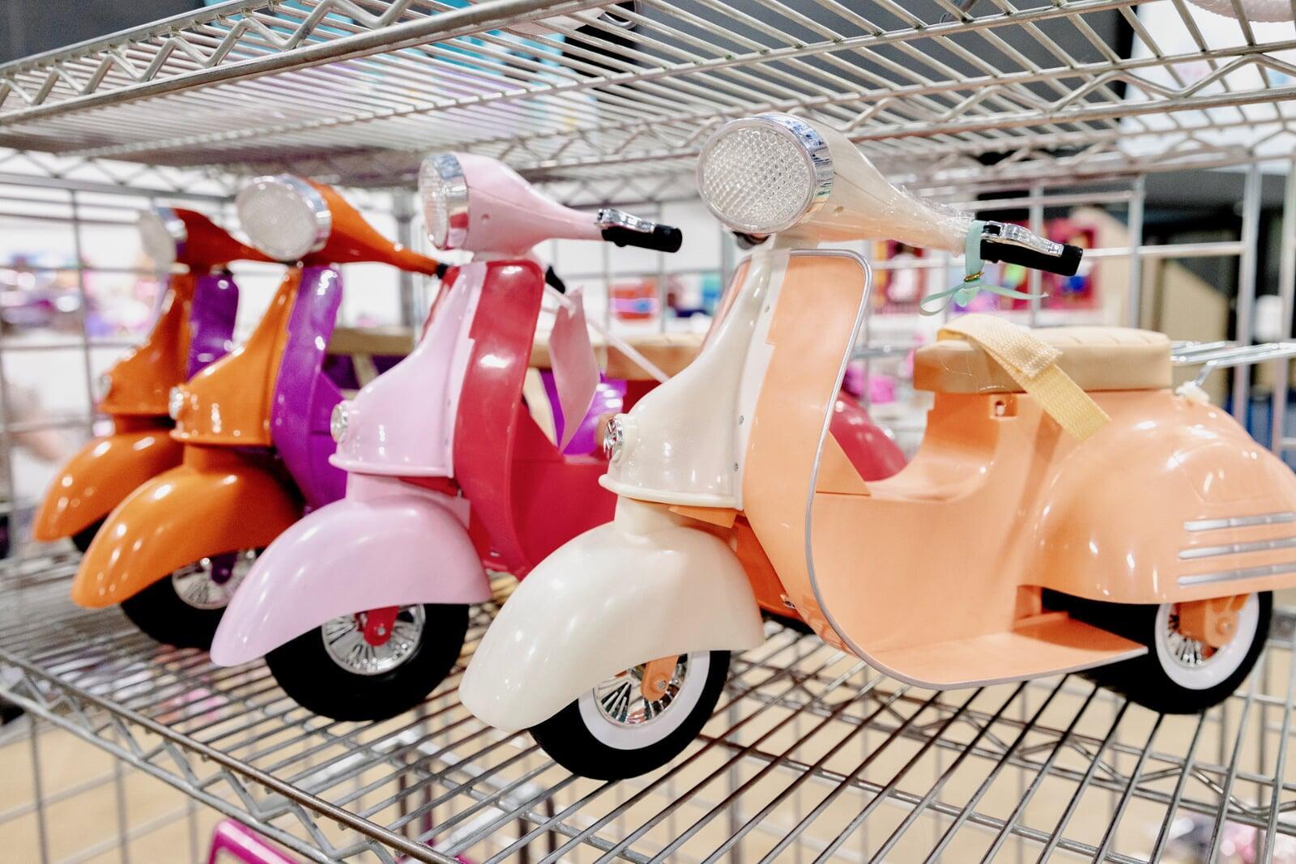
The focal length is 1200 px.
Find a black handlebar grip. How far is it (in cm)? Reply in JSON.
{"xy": [1033, 257], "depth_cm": 57.7}
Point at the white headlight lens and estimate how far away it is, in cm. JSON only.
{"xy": [765, 172], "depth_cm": 55.2}
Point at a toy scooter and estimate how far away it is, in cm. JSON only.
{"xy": [440, 470], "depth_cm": 68.3}
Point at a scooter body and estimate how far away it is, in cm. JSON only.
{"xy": [240, 451], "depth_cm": 80.9}
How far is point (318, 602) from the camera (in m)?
0.62
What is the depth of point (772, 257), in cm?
59.8
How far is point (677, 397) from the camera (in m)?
0.57
